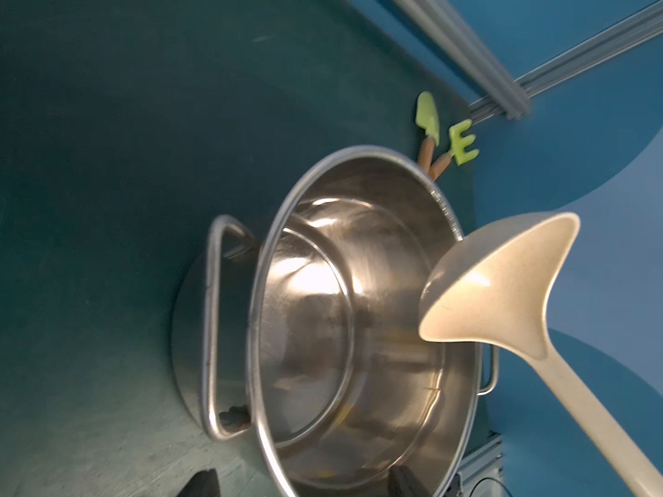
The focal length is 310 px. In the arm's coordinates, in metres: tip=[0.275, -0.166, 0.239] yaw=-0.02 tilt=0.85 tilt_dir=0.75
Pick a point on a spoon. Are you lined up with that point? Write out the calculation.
Spoon: at (491, 279)
Where the gripper would land if lowered vertically: (144, 362)
Error right in the image ≈ 0.137 m
Error up in the image ≈ 0.059 m
Image right, in the arm's axes = (cos(yaw), sin(yaw)) = (cos(-0.02), sin(-0.02)) = (1.000, -0.020)
Image up, in the arm's axes = (-sin(yaw), cos(yaw)) = (0.020, 1.000)
Move = error right × image right + error up × image up = 0.137 × (1.000, -0.020) + 0.059 × (0.020, 1.000) = (0.138, 0.056) m
Target = tip + move = (0.275, -0.166) + (0.138, 0.056) = (0.413, -0.110) m
Length of the move = √(0.138² + 0.056²) = 0.149 m
Lined up (within 0.02 m)? 0.149 ≥ 0.02, so no
